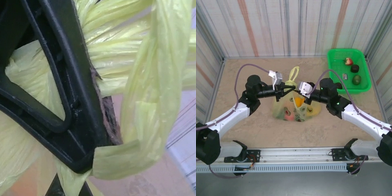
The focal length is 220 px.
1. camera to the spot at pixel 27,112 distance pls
~79 mm.
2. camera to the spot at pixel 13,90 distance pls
~81 mm.
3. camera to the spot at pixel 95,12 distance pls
~82 mm.
